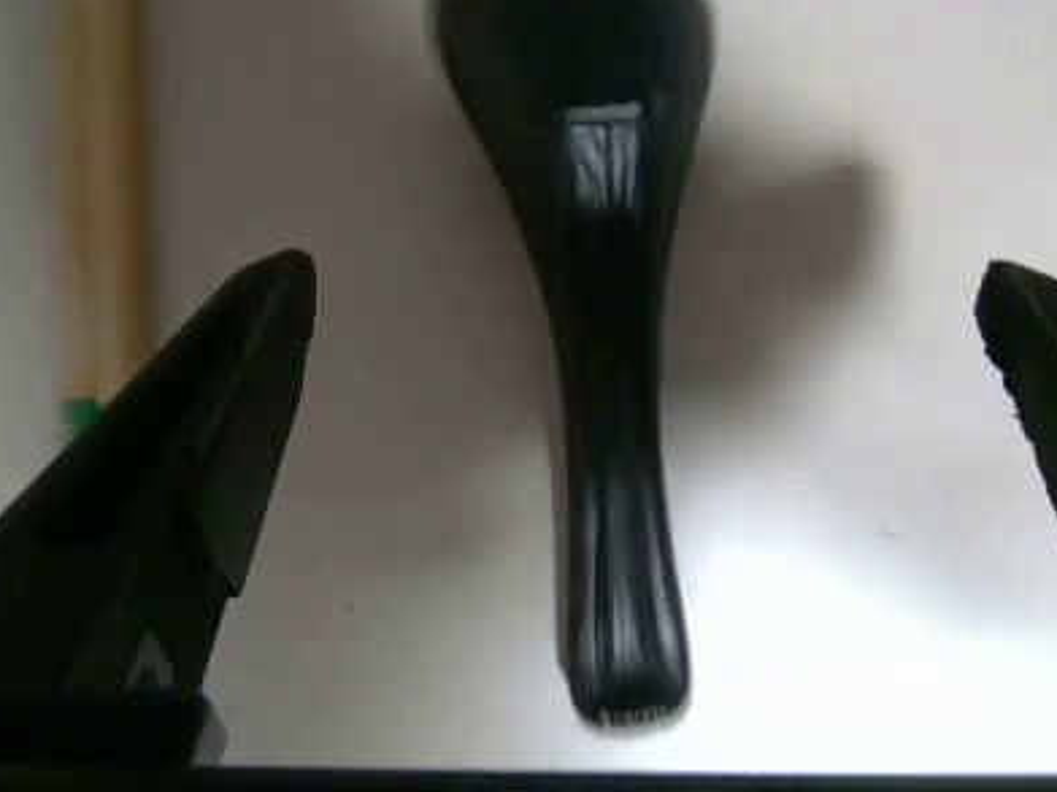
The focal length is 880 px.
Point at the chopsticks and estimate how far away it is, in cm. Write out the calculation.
Location: (93, 90)
Endpoints: (61, 114), (147, 111)
Size in the image = √((147 − 61)² + (114 − 111)²) = 86 px
Physical size ≈ 1.5 cm
Distance = focal length × physical size / size in the image = 880 × 1.5 / 86 = 15.3 cm
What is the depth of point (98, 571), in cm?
7.3
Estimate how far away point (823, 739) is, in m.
0.189
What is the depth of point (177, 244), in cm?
16.7
